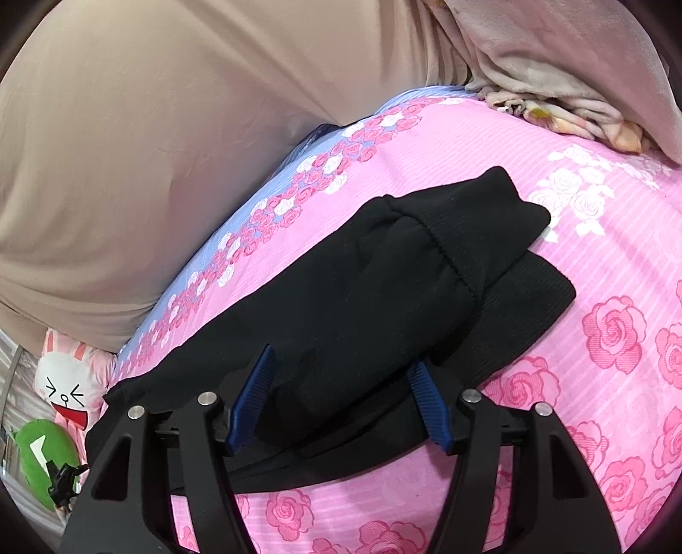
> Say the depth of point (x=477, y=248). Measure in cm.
11.3 cm
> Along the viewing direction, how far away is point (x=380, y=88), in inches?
12.8 in
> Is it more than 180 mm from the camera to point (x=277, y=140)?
yes
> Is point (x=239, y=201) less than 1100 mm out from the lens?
yes
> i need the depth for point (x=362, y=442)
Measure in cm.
11.1 cm
